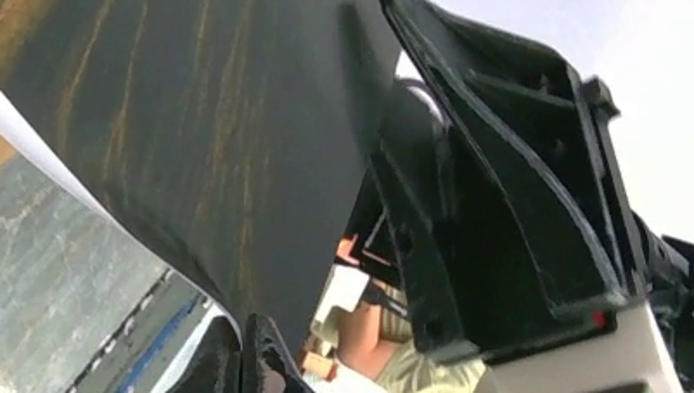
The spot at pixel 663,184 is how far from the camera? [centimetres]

About 81.3 cm.

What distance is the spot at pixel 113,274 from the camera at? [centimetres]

About 29.7 cm.

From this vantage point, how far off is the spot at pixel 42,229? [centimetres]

About 21.7 cm.

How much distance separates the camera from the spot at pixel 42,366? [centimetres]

About 26.8 cm.

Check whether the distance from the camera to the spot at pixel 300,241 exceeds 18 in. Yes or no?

No.

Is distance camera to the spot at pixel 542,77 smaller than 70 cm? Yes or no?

Yes.

